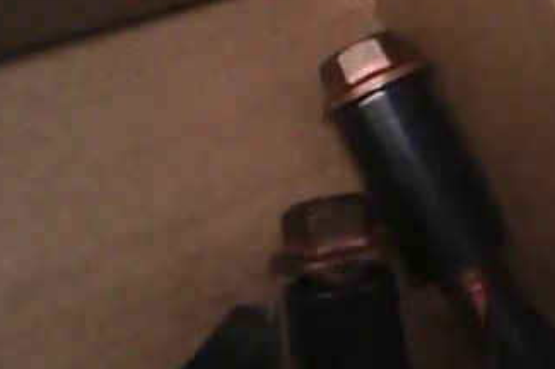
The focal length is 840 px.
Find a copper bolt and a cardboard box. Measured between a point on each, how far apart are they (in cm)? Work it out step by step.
Copper bolt: at (378, 60), depth ≈ 14.1 cm
Cardboard box: at (74, 122), depth ≈ 13.7 cm
Offset across the image ≈ 5.0 cm
Depth offset = 14.1 - 13.7 = 0.4 cm
Distance = √(offset across the image² + depth offset²) = √(5.0² + 0.4²) = 5.0 cm
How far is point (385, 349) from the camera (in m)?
0.124
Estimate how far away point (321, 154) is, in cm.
14.9
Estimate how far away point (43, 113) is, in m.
0.136
